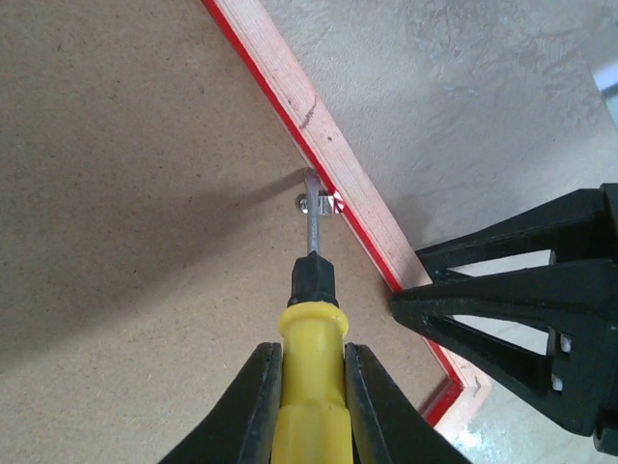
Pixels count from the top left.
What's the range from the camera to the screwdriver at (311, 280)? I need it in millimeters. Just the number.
104
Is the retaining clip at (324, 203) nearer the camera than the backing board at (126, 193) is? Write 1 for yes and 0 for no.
0
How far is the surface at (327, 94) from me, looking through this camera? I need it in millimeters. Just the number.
165
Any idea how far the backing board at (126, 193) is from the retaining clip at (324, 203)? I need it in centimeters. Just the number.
7.3
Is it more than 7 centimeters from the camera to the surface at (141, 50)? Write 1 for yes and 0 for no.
1
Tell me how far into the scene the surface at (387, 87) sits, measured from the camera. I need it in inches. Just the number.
7.0
